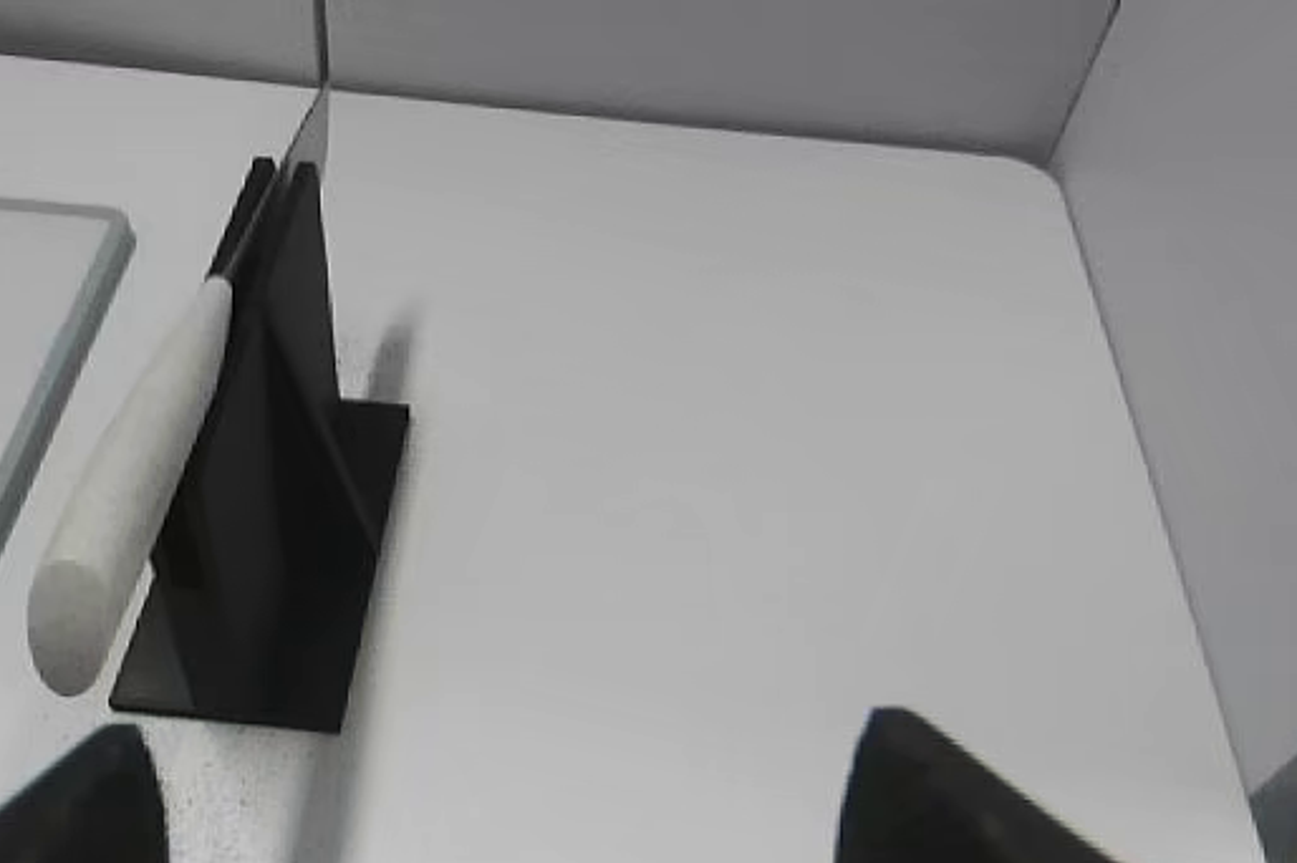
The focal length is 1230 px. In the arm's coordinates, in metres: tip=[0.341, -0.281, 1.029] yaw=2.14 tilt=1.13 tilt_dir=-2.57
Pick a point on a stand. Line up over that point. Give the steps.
Stand: at (281, 543)
Going straight down, the gripper lands: below the picture
Error right in the picture ≈ -0.073 m
Error up in the picture ≈ 0.216 m
Picture right, in the arm's axes = (cos(yaw), sin(yaw)) = (cos(2.14), sin(2.14)) = (-0.539, 0.842)
Picture up, in the arm's axes = (-sin(yaw), cos(yaw)) = (-0.842, -0.539)
Move = error right × picture right + error up × picture up = -0.073 × (-0.539, 0.842) + 0.216 × (-0.842, -0.539) = (-0.143, -0.178) m
Goal = tip + move = (0.341, -0.281) + (-0.143, -0.178) = (0.198, -0.459) m
Distance to move = √((-0.143)² + (-0.178)²) = 0.228 m
Lined up before the move (within 0.02 m)? 0.228 ≥ 0.02, so no
